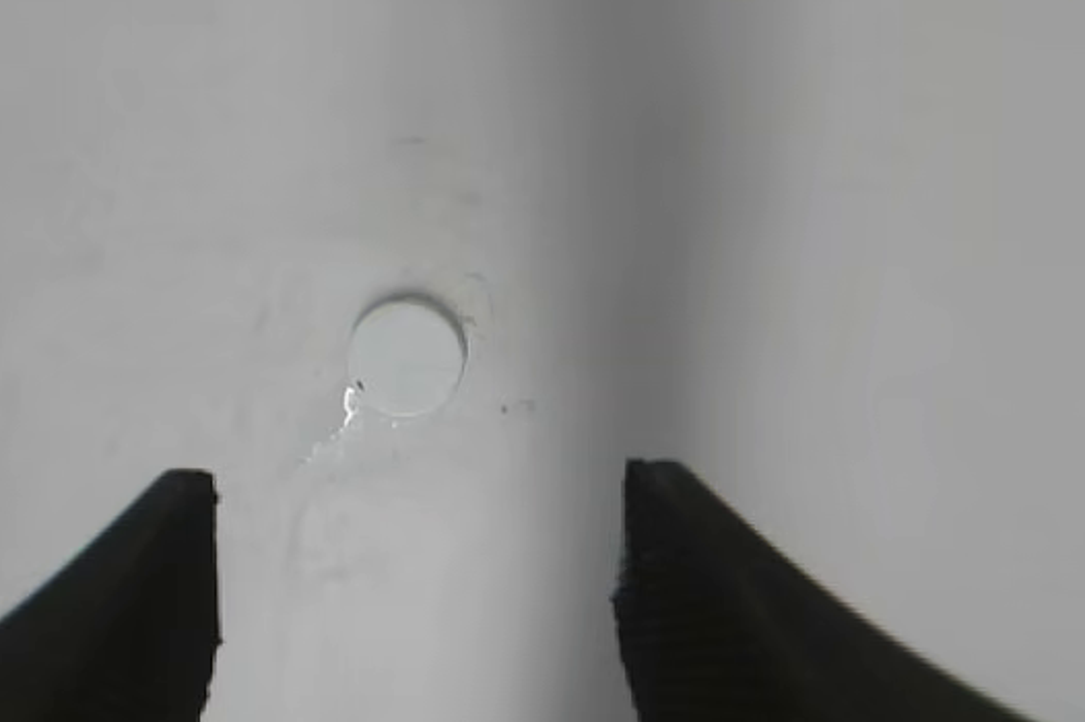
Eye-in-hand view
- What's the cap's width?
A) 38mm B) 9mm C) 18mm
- A
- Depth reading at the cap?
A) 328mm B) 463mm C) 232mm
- A
